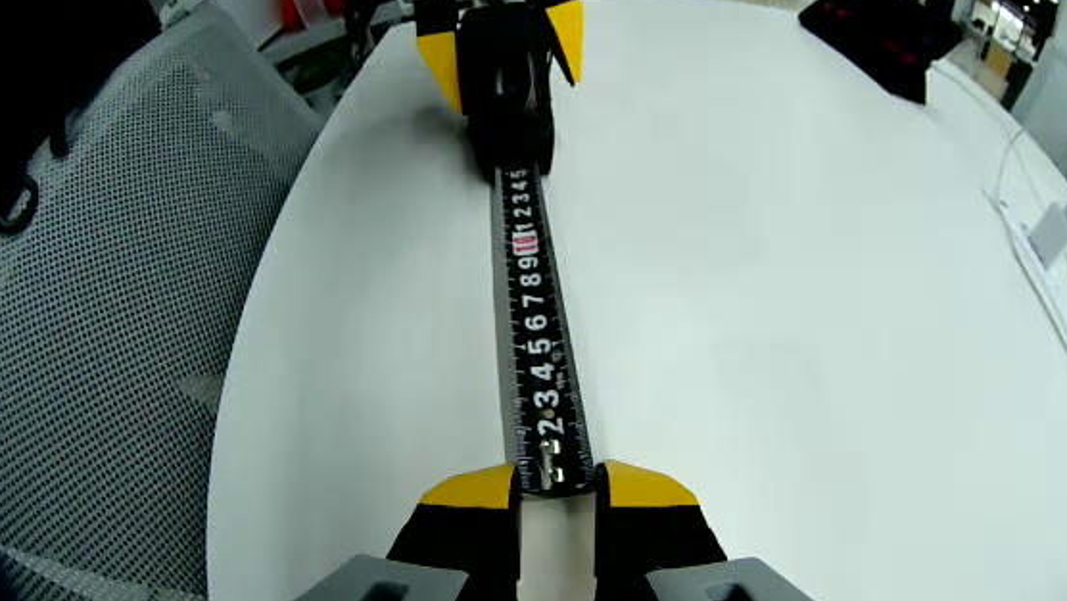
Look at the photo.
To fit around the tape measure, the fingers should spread 0.025 m.
